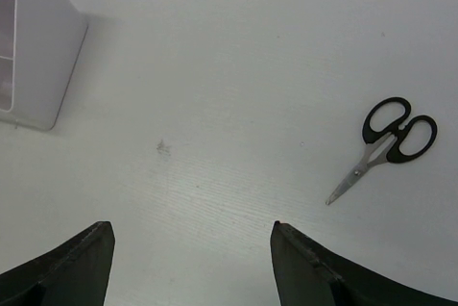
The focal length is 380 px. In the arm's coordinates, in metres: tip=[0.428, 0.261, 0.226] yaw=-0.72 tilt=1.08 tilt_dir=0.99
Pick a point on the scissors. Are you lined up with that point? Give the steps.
Scissors: at (375, 140)
Spot straight below the gripper: (251, 247)
Error right in the image ≈ 0.117 m
Error up in the image ≈ 0.094 m
Image right, in the arm's axes = (cos(yaw), sin(yaw)) = (cos(-0.72), sin(-0.72)) = (0.752, -0.659)
Image up, in the arm's axes = (-sin(yaw), cos(yaw)) = (0.659, 0.752)
Move = error right × image right + error up × image up = 0.117 × (0.752, -0.659) + 0.094 × (0.659, 0.752) = (0.150, -0.006) m
New position = tip + move = (0.428, 0.261) + (0.150, -0.006) = (0.578, 0.255) m
Length of the move = √(0.150² + (-0.006)²) = 0.150 m
Lined up (within 0.02 m)? 0.150 ≥ 0.02, so no
